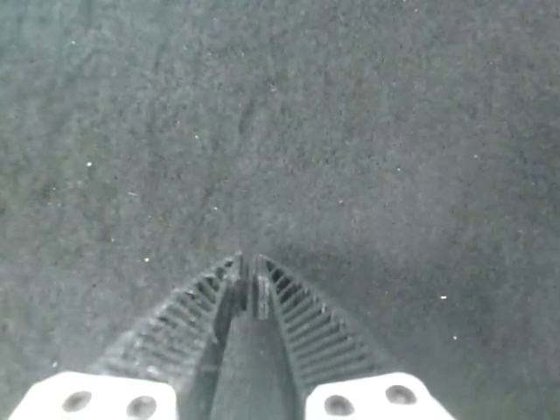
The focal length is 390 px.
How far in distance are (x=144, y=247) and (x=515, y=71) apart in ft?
0.479

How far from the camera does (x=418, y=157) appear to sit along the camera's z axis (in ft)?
0.448

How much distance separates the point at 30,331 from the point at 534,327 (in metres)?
0.172

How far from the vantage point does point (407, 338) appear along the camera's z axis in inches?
5.21

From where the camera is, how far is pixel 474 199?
0.138 metres

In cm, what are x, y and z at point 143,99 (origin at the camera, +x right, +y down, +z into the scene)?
(-4.9, -3.8, 13.6)

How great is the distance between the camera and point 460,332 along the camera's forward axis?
0.139 metres

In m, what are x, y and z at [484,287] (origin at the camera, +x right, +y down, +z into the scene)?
(0.069, 0.027, 0.140)

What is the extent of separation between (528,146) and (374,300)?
79mm

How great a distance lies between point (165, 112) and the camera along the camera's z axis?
135 mm

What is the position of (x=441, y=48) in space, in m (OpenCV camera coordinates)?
(0.056, -0.059, 0.145)

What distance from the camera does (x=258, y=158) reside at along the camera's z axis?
13.4cm

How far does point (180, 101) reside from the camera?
0.136 meters

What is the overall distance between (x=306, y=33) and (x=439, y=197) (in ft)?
0.241

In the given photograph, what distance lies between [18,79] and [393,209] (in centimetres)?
13.7

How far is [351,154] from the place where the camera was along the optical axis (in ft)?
0.446

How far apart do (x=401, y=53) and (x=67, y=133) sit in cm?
12.0

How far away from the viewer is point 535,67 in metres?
0.145
